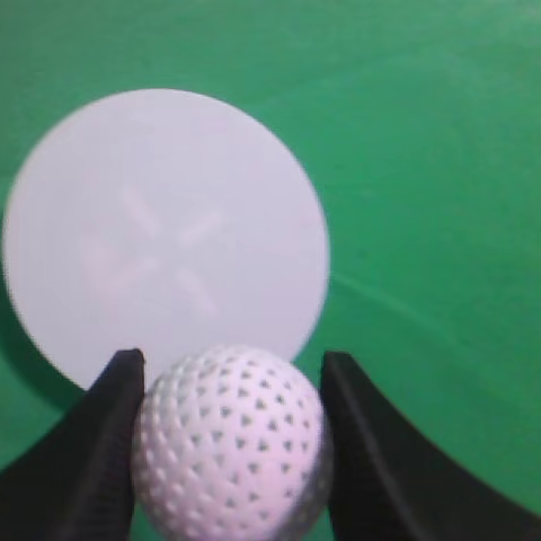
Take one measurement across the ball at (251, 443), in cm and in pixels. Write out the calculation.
Real size ~ 3.4 cm
Edge pixels: (136, 443), (330, 443)
Size in pixels = 330 - 136 = 194 px
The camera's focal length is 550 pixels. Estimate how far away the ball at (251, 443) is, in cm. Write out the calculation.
Depth = focal length * real size / size in pixels = 550 * 3.4 / 194 = 9.6 cm
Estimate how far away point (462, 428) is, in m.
0.199
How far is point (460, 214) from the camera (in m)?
0.199
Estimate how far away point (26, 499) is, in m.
0.067
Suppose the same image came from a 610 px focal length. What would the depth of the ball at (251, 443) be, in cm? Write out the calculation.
Depth = focal length * real size / size in pixels = 610 * 3.4 / 194 = 10.7 cm
